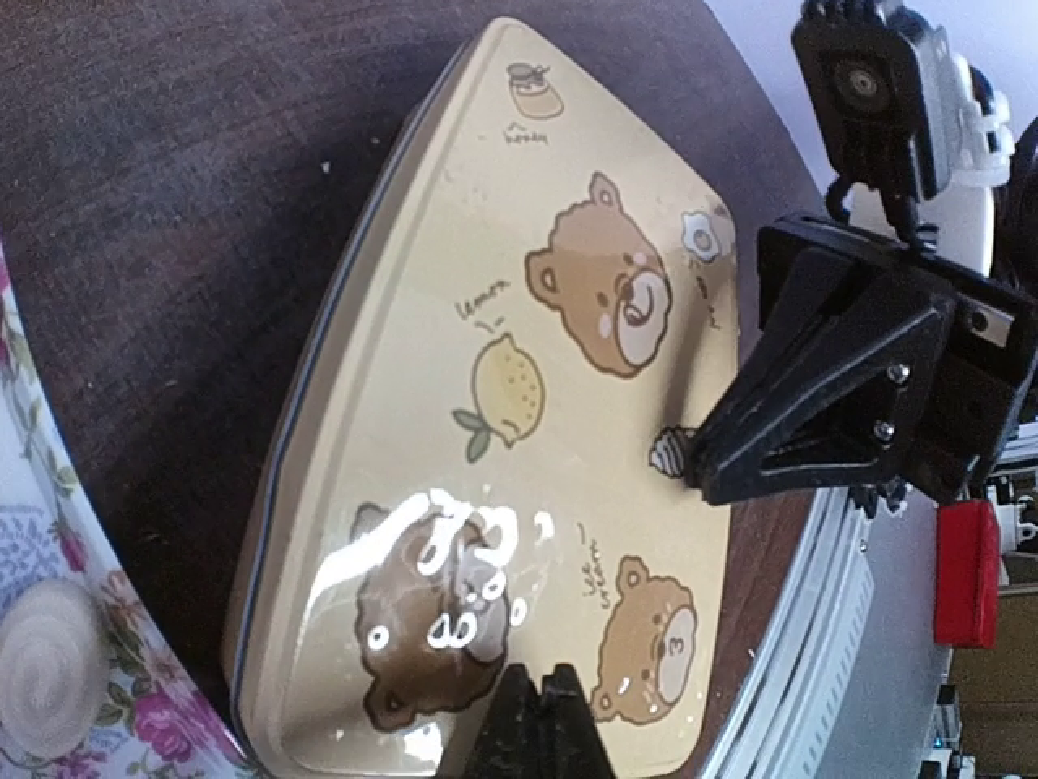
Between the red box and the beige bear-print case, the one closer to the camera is the beige bear-print case.
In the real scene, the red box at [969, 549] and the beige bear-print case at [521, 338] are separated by 68.8 centimeters, point to point.
